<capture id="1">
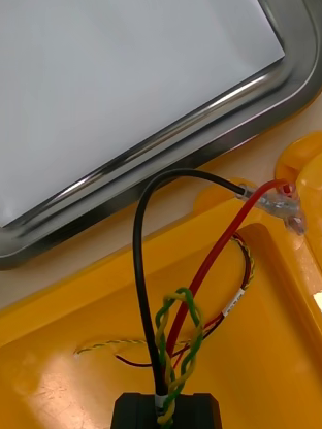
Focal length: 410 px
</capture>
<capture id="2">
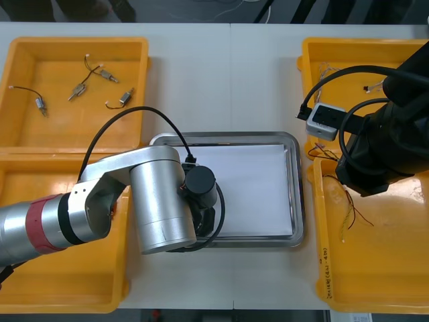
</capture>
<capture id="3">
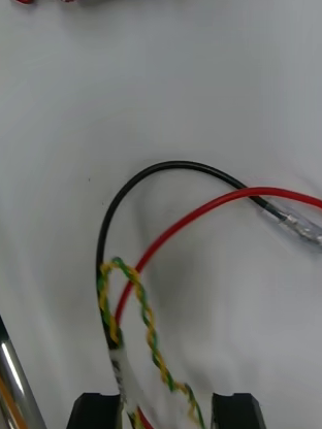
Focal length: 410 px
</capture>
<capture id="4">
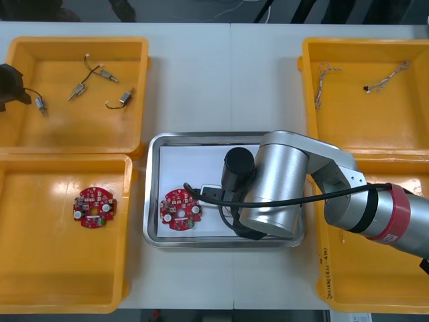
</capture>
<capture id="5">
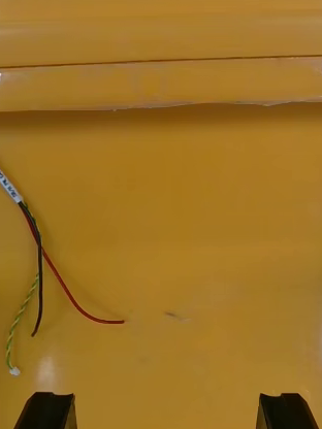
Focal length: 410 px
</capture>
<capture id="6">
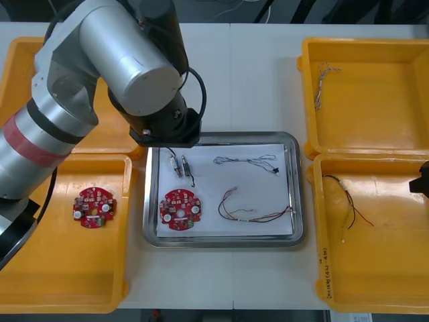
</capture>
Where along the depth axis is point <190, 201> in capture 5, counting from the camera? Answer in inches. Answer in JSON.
{"answer_in": 9.0}

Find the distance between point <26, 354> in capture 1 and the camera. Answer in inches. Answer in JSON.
{"answer_in": 12.2}

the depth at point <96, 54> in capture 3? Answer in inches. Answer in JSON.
{"answer_in": 3.7}

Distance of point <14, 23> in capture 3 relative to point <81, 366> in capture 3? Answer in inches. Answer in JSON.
{"answer_in": 3.9}

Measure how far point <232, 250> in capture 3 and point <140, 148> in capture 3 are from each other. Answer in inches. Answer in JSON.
{"answer_in": 1.4}

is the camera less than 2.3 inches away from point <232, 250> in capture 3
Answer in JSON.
{"answer": false}

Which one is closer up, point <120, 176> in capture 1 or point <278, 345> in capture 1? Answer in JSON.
{"answer": "point <120, 176> in capture 1"}

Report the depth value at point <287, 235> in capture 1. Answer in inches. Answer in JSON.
{"answer_in": 8.1}

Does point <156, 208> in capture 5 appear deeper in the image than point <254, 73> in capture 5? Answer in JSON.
{"answer": true}

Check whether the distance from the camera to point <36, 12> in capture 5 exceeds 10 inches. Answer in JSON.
{"answer": false}

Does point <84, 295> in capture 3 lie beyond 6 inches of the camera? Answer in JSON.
{"answer": false}

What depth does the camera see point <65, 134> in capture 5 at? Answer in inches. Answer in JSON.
{"answer_in": 8.5}

